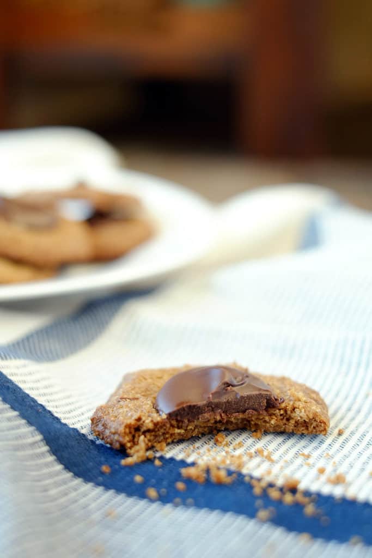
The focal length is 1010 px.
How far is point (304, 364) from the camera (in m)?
0.31
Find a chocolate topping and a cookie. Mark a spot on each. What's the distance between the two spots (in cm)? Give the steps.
Chocolate topping: pixel (214, 393), depth ≈ 26.6 cm
Cookie: pixel (205, 405), depth ≈ 26.3 cm
Gap in the image plane ≈ 0.4 cm
Depth gap = 26.6 - 26.3 = 0.3 cm
Straight-line distance = √(gap in the image plane² + depth gap²) = √(0.4² + 0.3²) = 0.5 cm
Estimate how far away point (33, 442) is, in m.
0.26
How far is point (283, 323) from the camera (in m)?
0.34
